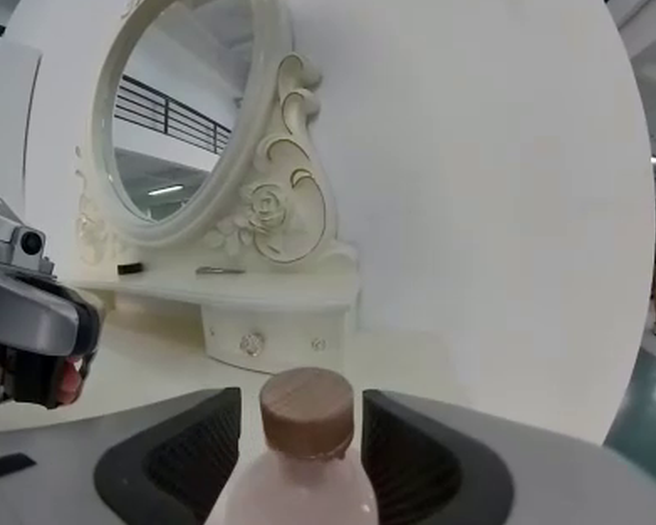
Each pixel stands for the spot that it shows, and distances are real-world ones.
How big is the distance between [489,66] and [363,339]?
43.6 centimetres

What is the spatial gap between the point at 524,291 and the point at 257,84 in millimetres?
486

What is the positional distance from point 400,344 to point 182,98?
622 mm

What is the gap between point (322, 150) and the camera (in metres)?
0.343

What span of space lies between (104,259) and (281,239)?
47.1 centimetres

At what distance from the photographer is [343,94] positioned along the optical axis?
0.327m

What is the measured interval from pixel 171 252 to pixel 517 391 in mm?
633

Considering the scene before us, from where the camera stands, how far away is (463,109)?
0.994 feet

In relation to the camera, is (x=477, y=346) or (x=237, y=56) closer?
(x=477, y=346)

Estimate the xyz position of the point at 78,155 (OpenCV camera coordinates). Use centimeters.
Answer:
(-62.2, -28.5, 43.6)

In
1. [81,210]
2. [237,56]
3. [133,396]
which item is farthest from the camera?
[81,210]

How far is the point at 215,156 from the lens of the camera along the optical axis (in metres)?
0.418

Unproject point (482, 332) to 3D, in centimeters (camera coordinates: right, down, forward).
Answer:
(22.2, 9.8, 33.2)

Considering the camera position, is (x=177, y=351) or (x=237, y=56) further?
(x=237, y=56)

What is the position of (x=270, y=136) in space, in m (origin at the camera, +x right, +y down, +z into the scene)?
(-0.080, -0.185, 0.343)

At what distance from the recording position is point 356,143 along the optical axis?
1.094 feet

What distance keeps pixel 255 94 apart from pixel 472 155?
317mm

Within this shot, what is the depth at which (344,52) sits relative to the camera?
0.317 metres

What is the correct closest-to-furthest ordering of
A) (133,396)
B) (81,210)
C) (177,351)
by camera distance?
(133,396), (177,351), (81,210)

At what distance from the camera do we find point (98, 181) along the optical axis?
0.432m

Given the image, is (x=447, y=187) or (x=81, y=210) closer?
(x=447, y=187)

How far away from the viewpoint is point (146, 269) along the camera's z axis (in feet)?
1.435

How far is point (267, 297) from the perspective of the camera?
0.250m
